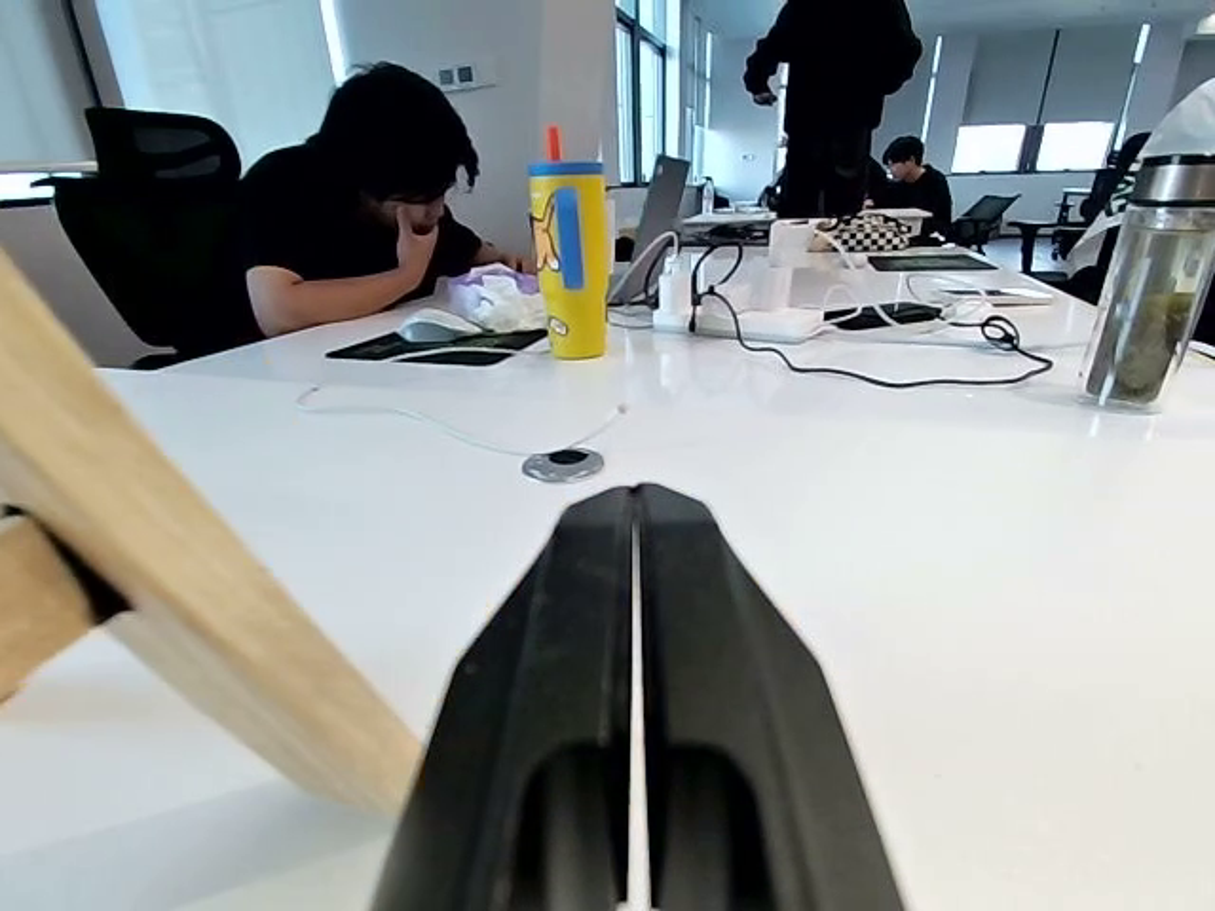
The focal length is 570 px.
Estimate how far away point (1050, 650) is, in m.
0.224
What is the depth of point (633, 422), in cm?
47.5
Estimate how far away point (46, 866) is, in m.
0.163
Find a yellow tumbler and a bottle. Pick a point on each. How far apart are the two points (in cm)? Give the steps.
Yellow tumbler: pixel (566, 188), depth ≈ 59.6 cm
Bottle: pixel (1162, 266), depth ≈ 41.7 cm
Gap across the image ≈ 47.5 cm
Depth gap = 59.6 - 41.7 = 17.9 cm
Straight-line distance = √(gap across the image² + depth gap²) = √(47.5² + 17.9²) = 50.8 cm
